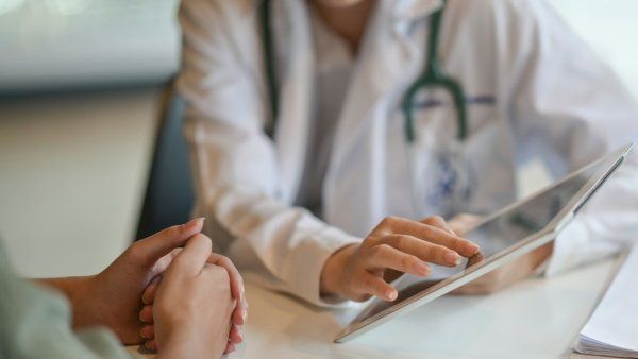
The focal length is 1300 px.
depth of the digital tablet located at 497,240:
87.9 cm
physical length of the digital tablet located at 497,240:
23.0 cm
